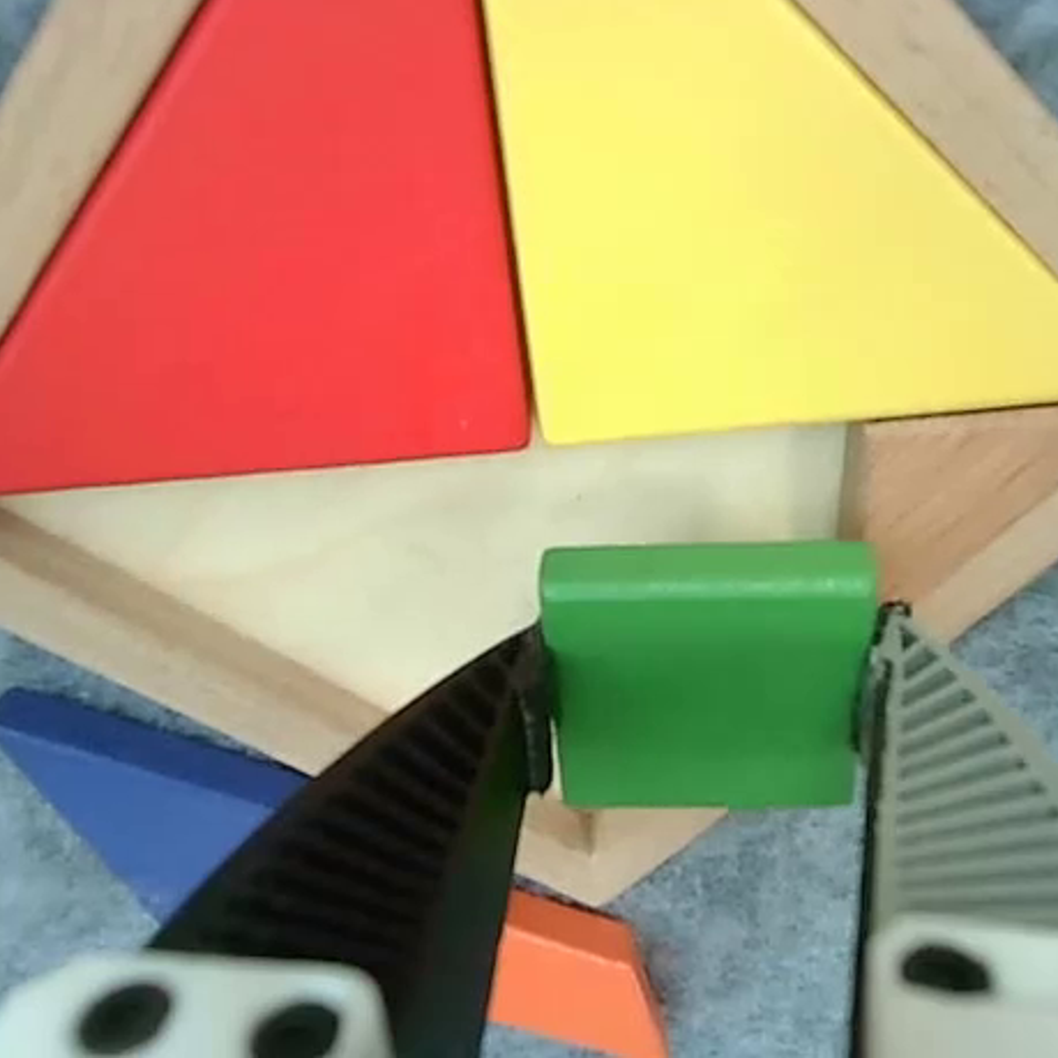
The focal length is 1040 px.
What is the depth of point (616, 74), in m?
0.095
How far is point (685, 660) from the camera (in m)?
0.120
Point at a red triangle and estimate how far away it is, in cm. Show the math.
Location: (277, 291)
Edge pixels: (188, 31), (226, 474)
Size in pixels = sqrt((226 - 188)^2 + (474 - 31)^2) = 445 px
True size ≈ 4.5 cm
Distance = focal length * true size / size in pixels = 1040 * 4.5 / 445 = 10.5 cm
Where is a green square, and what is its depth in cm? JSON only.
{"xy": [706, 660], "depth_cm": 12.0}
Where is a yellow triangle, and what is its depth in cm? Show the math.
Location: (747, 245)
Edge pixels: (799, 11), (836, 418)
Size in pixels = sqrt((836 - 799)^2 + (418 - 11)^2) = 409 px
True size ≈ 4.1 cm
Distance = focal length * true size / size in pixels = 1040 * 4.1 / 409 = 10.4 cm
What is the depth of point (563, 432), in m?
0.115
